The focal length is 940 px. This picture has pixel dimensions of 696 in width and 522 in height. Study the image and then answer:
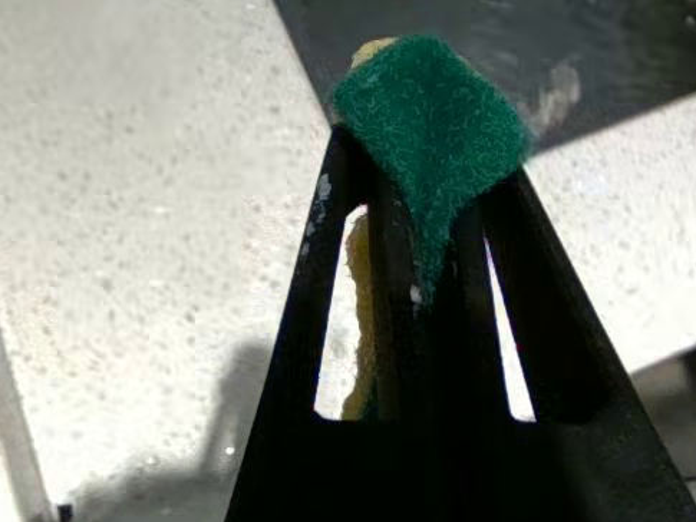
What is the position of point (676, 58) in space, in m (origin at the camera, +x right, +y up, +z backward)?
(0.249, 0.155, -0.695)

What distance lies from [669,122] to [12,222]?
28.7 centimetres

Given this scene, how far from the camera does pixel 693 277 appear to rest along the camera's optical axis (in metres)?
0.399

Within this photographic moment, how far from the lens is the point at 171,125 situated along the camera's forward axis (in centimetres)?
38.8

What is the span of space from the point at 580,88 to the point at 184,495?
0.462m

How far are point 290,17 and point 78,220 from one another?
0.353 metres

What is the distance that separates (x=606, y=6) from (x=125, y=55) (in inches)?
17.47

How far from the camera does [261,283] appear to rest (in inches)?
14.72

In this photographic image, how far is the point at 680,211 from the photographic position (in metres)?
0.407

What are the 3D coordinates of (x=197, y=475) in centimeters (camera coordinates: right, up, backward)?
(-5.6, -7.9, -35.1)

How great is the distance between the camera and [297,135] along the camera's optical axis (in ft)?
1.294

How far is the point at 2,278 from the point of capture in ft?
1.179

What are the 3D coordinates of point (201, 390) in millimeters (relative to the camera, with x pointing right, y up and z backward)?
(-56, -49, -359)

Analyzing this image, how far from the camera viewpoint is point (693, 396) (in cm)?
126.7

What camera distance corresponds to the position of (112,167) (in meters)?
0.379

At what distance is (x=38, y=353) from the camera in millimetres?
354

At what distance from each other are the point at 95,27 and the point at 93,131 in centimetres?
5.0
